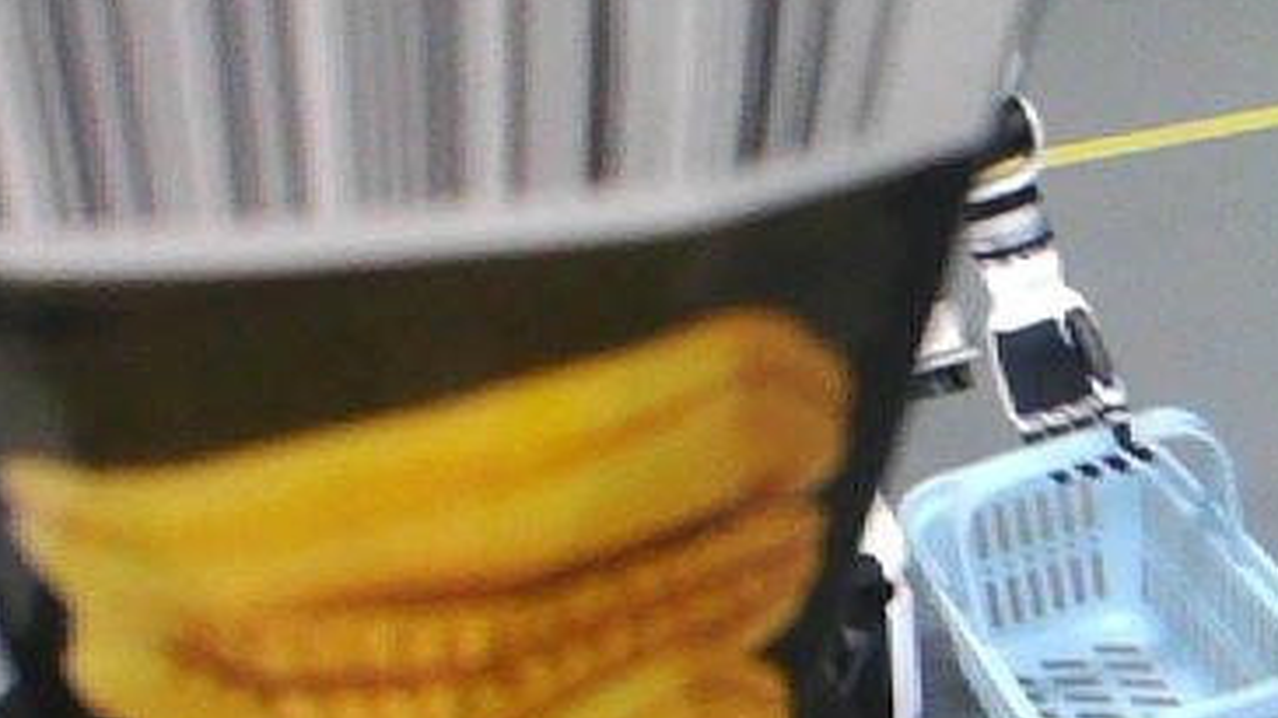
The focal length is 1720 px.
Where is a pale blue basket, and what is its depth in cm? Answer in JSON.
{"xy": [1143, 653], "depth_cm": 146.7}
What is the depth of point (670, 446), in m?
0.07
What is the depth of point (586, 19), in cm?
6.1
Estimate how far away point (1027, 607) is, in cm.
149.4
